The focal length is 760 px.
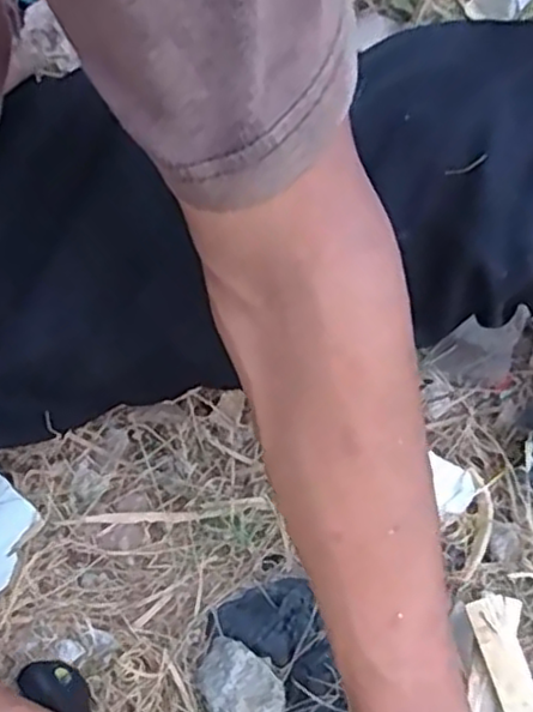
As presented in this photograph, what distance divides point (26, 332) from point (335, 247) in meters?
0.183

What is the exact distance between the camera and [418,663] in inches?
12.41

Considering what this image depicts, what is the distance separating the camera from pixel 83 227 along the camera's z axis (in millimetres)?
381

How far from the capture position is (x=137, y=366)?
421mm

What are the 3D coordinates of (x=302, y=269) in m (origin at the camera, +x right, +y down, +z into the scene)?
(0.012, -0.027, 0.270)

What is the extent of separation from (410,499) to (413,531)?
1.5 centimetres

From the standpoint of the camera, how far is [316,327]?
278mm

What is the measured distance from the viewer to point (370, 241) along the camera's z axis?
27.7cm

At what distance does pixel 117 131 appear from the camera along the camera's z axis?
1.223 feet

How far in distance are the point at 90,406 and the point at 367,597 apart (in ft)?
0.679

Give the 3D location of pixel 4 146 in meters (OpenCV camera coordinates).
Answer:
(-0.120, -0.091, 0.367)

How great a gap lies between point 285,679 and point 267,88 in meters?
0.303

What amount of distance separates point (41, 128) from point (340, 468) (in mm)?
210

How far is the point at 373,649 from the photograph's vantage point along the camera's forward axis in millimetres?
312

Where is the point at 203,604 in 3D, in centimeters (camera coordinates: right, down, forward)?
(-3.7, 14.6, 42.3)

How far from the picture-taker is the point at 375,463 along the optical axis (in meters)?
0.292

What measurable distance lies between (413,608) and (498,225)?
0.602 ft

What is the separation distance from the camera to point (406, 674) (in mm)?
315
